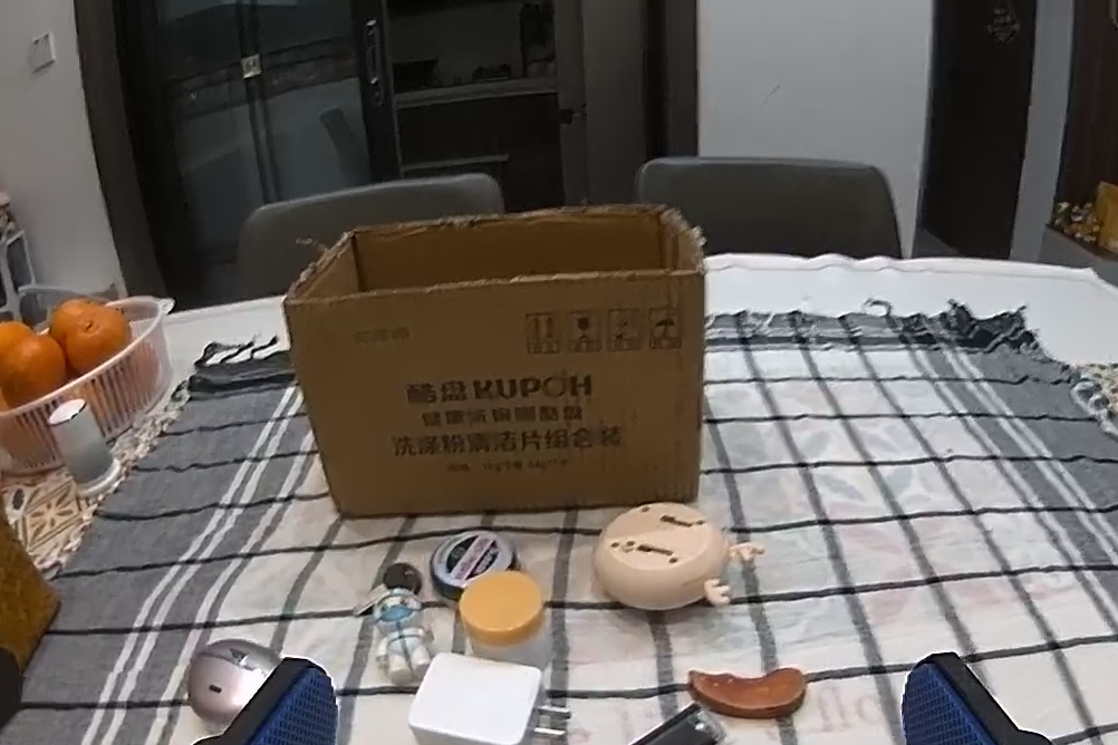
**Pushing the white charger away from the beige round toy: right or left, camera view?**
Left

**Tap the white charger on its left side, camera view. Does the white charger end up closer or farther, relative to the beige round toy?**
Closer

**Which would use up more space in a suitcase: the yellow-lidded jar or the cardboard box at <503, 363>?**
The cardboard box

